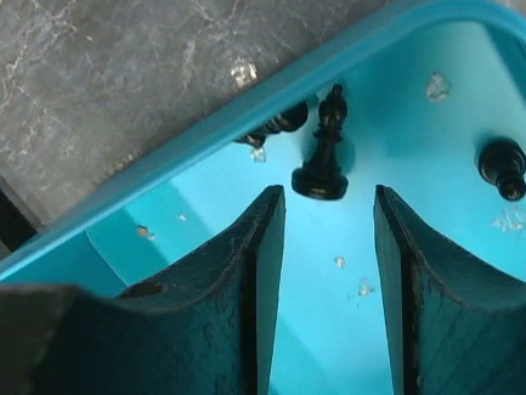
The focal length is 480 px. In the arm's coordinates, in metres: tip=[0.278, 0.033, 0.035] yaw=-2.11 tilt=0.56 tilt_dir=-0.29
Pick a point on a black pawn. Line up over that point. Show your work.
Black pawn: pixel (318, 180)
Where the gripper would land: (330, 186)
Error right in the image ≈ -0.005 m
Error up in the image ≈ 0.002 m
Image right, in the arm's axes = (cos(yaw), sin(yaw)) = (cos(-2.11), sin(-2.11)) = (-0.513, -0.858)
Image up, in the arm's axes = (-sin(yaw), cos(yaw)) = (0.858, -0.513)
Move = error right × image right + error up × image up = -0.005 × (-0.513, -0.858) + 0.002 × (0.858, -0.513) = (0.004, 0.003) m
Target = tip + move = (0.278, 0.033) + (0.004, 0.003) = (0.282, 0.036) m
Length of the move = √(0.004² + 0.003²) = 0.005 m
Lined up to begin with (within 0.02 m)? 0.005 < 0.02, so yes
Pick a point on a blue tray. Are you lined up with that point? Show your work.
Blue tray: pixel (446, 72)
Where the gripper would land: (330, 186)
Error right in the image ≈ 0.035 m
Error up in the image ≈ 0.036 m
Image right, in the arm's axes = (cos(yaw), sin(yaw)) = (cos(-2.11), sin(-2.11)) = (-0.513, -0.858)
Image up, in the arm's axes = (-sin(yaw), cos(yaw)) = (0.858, -0.513)
Move = error right × image right + error up × image up = 0.035 × (-0.513, -0.858) + 0.036 × (0.858, -0.513) = (0.013, -0.048) m
Target = tip + move = (0.278, 0.033) + (0.013, -0.048) = (0.291, -0.015) m
Length of the move = √(0.013² + (-0.048)²) = 0.050 m
Lined up (within 0.02 m)? 0.050 ≥ 0.02, so no
